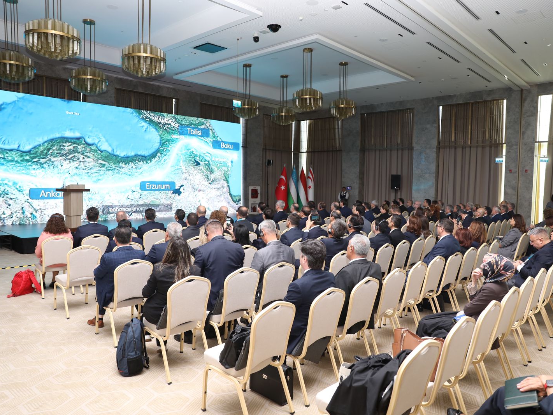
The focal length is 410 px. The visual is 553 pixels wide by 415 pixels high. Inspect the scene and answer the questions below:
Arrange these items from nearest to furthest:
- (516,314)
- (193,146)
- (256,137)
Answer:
(516,314), (193,146), (256,137)

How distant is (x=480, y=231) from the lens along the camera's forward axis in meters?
6.13

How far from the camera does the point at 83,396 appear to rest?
11.0 feet

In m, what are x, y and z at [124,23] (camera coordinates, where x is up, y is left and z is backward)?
(4.60, 3.79, -10.22)

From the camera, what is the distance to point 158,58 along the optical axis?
6.36m

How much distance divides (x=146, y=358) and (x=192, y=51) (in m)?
9.24

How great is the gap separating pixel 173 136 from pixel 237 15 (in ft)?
20.9

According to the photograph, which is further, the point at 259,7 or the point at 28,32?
the point at 259,7

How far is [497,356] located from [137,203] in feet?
37.2

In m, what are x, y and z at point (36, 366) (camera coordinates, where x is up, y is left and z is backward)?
(-1.49, 2.26, -3.87)

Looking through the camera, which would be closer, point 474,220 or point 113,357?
point 113,357

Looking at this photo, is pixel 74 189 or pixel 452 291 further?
pixel 74 189

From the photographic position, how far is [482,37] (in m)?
9.45

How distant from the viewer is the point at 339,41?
9915mm

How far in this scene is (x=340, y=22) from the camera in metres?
8.68

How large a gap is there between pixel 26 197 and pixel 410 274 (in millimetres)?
10700

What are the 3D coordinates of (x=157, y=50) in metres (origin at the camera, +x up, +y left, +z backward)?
(2.45, 1.85, -6.36)

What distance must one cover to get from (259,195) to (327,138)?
14.2ft

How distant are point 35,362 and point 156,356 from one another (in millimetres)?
1115

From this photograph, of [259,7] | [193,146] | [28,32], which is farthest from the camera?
[193,146]

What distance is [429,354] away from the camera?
224cm

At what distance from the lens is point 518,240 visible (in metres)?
7.16

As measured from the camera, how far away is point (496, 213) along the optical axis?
11.0 m
